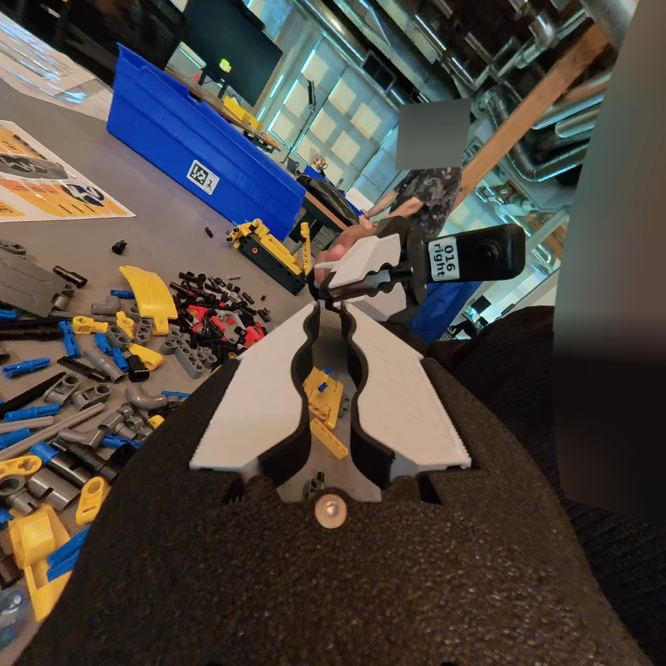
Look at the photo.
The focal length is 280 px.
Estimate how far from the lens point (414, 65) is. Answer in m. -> 4.102m
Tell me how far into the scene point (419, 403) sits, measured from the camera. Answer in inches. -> 3.1in
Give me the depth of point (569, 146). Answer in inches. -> 117.3in
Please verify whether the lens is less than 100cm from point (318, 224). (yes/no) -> No
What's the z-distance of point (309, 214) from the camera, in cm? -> 170.8cm
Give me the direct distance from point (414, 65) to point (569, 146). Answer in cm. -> 260.1cm
